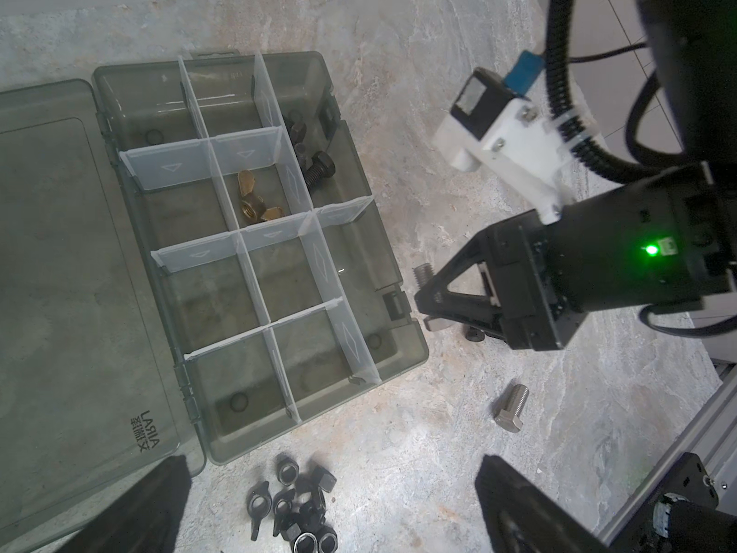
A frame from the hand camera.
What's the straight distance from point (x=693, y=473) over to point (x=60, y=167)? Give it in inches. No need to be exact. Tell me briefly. Somewhere around 31 inches.
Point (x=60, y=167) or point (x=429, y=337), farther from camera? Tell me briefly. Point (x=429, y=337) sits farther back.
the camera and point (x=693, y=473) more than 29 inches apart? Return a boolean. False
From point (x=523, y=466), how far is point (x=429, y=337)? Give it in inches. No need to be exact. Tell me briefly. Around 7 inches, point to point.
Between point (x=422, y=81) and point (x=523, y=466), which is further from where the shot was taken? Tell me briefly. Point (x=422, y=81) is more distant.
